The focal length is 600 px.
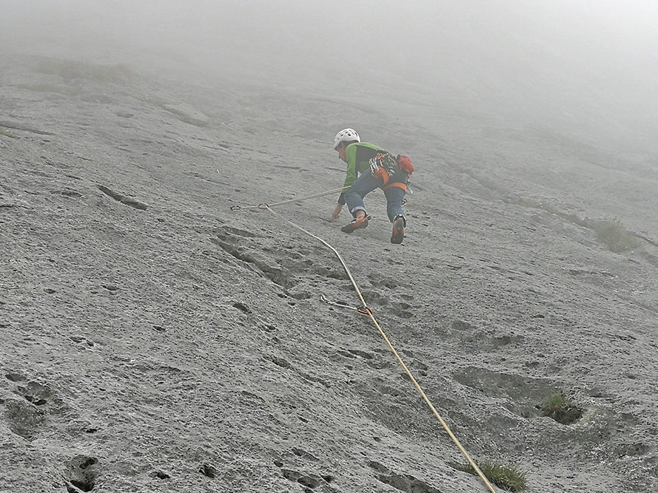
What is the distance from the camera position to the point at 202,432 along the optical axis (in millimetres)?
4064

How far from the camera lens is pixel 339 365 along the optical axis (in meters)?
5.99

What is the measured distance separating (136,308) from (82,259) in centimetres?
110

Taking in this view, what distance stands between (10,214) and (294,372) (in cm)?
370

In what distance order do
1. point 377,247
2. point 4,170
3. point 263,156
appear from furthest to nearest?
point 263,156
point 377,247
point 4,170

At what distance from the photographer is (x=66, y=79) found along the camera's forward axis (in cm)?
1918

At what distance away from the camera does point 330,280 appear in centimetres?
789

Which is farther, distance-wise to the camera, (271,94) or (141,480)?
(271,94)

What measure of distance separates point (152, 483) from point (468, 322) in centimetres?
498

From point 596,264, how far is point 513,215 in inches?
121

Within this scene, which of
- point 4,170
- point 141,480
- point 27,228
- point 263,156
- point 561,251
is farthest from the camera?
point 263,156

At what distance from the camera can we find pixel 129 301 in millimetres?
5634

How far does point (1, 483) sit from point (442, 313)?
559 cm

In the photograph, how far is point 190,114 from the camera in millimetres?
18531

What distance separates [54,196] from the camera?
7474 mm

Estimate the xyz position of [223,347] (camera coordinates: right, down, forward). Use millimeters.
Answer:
(-940, 901, 5350)

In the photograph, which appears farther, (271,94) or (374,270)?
(271,94)

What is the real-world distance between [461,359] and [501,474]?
2.04 meters

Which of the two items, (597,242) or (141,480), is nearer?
(141,480)

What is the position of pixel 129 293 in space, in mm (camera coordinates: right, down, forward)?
(-1927, 459, 5798)

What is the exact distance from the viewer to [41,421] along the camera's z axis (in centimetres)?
381

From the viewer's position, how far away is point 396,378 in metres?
6.14

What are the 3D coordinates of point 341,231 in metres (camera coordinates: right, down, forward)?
(0.21, -0.25, 9.99)
